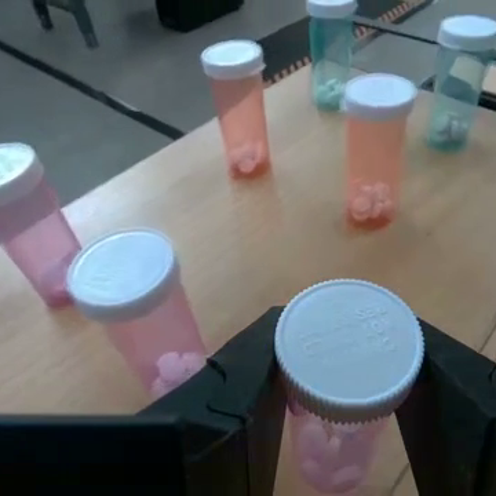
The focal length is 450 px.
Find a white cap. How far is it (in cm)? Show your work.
Position in the image: (347, 328)
Edges: (276, 351), (422, 351)
Size in the image = 422 - 276 = 146 px
True size: about 2.6 cm
Distance = focal length * true size / size in the image = 450 * 2.6 / 146 = 8.0 cm
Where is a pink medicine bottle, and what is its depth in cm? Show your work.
Position in the image: (124, 273)
Edges: (109, 336), (179, 277)
Size in the image = sqrt((179 - 109)^2 + (336 - 277)^2) = 92 px
True size: about 2.4 cm
Distance = focal length * true size / size in the image = 450 * 2.4 / 92 = 11.7 cm
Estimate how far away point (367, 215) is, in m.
0.202
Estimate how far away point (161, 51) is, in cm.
266.4
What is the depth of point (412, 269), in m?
0.183
